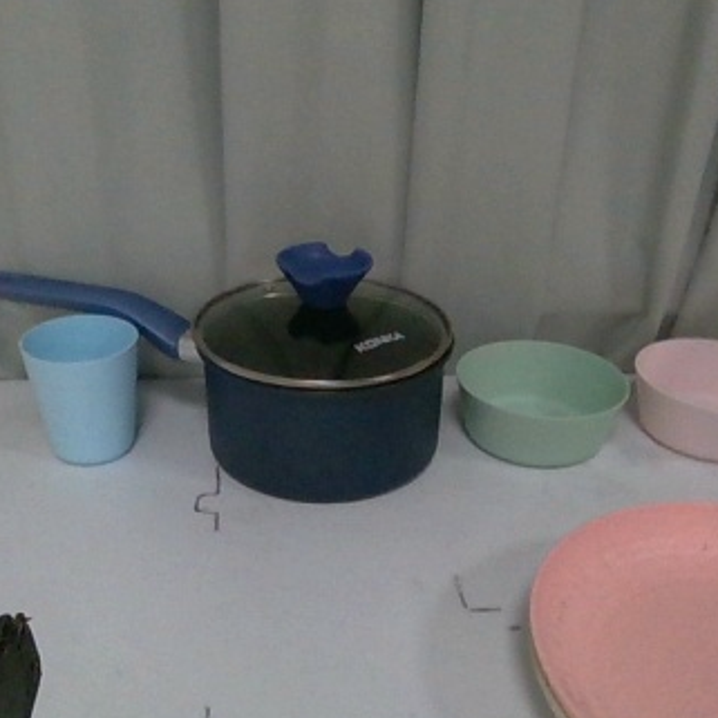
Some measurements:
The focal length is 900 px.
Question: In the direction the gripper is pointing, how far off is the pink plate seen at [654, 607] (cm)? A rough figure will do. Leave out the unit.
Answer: 28

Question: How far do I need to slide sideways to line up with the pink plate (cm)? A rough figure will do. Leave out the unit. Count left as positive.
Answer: -18

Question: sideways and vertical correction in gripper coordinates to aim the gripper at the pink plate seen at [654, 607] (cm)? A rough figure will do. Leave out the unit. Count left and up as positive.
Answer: -18, -24

